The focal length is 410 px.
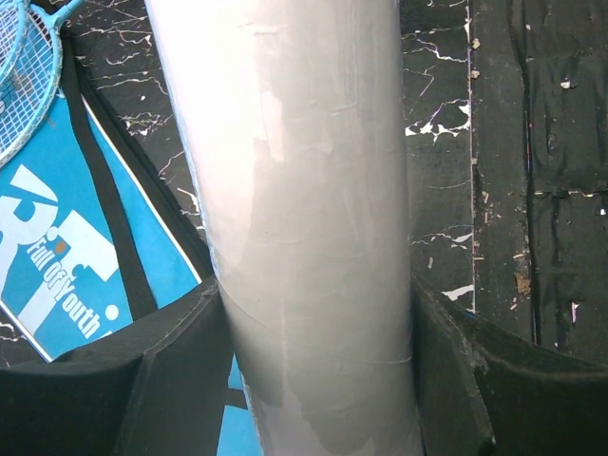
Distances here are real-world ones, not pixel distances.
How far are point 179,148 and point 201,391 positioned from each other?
29.3 cm

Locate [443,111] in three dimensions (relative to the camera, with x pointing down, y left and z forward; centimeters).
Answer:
(-8.3, -9.9, 28.8)

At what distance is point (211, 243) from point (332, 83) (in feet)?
0.165

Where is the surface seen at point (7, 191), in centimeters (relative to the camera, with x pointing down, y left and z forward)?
(-3.5, 28.6, 41.1)

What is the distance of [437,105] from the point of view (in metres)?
0.291

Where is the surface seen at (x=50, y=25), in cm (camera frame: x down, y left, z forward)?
(-20.4, 25.4, 42.8)

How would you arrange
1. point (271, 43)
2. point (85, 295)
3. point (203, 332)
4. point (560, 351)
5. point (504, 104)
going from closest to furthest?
point (271, 43), point (203, 332), point (560, 351), point (504, 104), point (85, 295)

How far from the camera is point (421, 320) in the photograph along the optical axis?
11.5cm

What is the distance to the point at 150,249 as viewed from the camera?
1.099 feet

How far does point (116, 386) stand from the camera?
2.52 inches

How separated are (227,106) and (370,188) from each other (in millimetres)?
36

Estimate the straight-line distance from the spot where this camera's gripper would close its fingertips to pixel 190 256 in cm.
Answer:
19.7

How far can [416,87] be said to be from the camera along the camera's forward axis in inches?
11.79

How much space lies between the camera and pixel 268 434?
4.75 inches

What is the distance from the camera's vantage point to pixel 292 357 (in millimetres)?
103

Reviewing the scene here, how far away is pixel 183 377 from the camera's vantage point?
93 mm

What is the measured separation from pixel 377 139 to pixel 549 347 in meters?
0.215

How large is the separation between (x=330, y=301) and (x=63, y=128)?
0.400 metres

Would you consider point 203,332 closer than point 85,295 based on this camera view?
Yes

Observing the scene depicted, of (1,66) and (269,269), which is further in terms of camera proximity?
(1,66)

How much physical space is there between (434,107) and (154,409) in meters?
0.274

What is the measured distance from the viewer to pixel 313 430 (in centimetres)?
11.1

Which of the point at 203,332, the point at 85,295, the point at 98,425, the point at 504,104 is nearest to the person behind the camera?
the point at 98,425

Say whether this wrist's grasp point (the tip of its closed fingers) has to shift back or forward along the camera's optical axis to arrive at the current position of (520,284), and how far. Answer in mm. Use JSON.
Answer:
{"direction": "forward", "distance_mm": 102}

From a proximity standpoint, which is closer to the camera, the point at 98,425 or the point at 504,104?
the point at 98,425

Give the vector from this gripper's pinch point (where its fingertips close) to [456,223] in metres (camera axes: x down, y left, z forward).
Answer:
(-0.022, -0.095, 0.118)

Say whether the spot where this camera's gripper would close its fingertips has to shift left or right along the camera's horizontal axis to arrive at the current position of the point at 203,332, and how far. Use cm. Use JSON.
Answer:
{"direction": "left", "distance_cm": 3.2}
